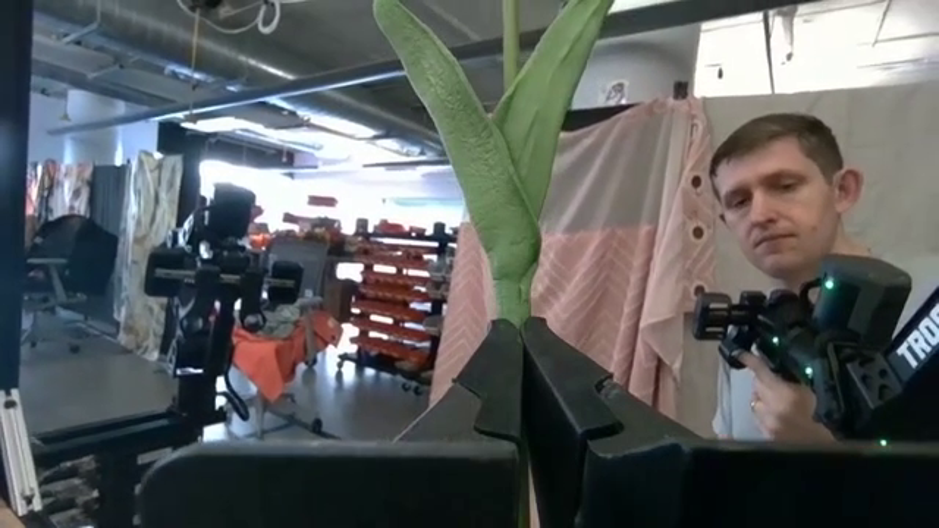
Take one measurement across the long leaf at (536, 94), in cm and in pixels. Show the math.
Actual span ≈ 1.5 cm
Edge pixels: (511, 86), (569, 106)
Apparent span = √((569 - 511)² + (106 - 86)²) = 61 px
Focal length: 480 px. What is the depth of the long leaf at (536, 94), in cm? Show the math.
Depth = focal length × actual span / apparent span = 480 × 1.5 / 61 = 11.8 cm
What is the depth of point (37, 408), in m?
2.645
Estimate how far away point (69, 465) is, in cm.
61.4
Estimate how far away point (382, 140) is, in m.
5.604
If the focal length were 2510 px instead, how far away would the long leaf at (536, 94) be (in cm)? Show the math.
Depth = focal length × actual span / apparent span = 2510 × 1.5 / 61 = 61.7 cm
